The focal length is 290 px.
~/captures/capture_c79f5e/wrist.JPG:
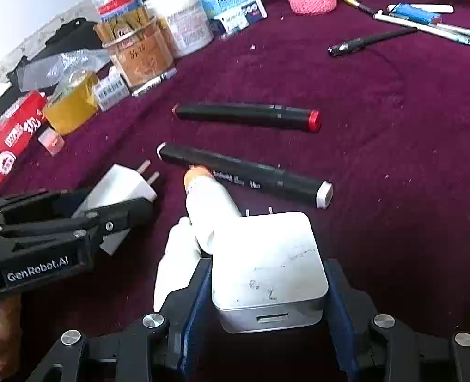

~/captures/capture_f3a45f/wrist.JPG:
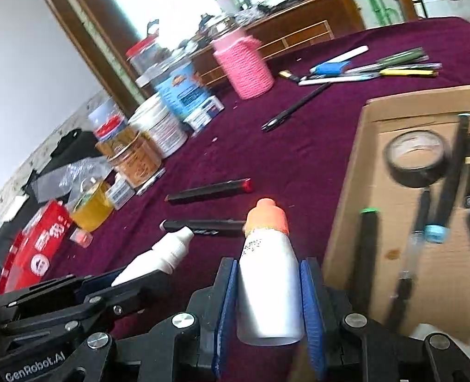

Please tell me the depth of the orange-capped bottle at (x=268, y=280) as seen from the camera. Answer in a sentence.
From the lens, the orange-capped bottle at (x=268, y=280) is about 106 millimeters away.
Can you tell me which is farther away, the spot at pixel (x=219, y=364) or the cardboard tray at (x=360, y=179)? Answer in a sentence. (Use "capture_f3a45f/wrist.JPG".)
Depth comparison of the spot at pixel (x=219, y=364) and the cardboard tray at (x=360, y=179): the farther is the cardboard tray at (x=360, y=179).
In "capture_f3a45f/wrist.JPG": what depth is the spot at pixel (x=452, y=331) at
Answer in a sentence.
The spot at pixel (x=452, y=331) appears at a camera distance of 109 millimeters.
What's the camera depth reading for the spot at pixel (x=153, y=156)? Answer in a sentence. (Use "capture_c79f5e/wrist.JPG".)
Seen from the camera, the spot at pixel (x=153, y=156) lies at a depth of 248 millimeters.
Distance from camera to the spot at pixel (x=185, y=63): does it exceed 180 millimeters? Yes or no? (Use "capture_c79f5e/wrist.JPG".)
yes
